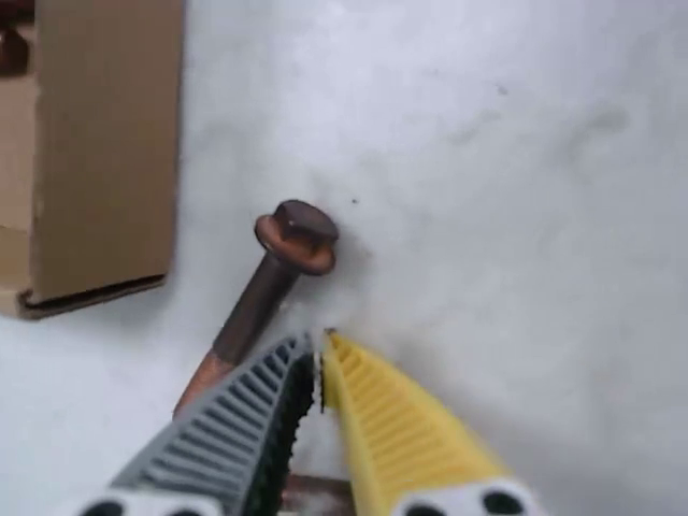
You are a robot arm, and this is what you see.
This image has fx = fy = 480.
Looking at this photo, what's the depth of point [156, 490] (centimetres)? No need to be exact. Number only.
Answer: 8
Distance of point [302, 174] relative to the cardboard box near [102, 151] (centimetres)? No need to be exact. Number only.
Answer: 5
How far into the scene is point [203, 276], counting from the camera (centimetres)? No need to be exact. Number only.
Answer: 14
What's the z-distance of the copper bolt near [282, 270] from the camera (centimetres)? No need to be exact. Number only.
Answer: 11
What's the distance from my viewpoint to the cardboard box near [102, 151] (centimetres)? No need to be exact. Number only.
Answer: 11
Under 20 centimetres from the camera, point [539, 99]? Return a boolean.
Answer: True
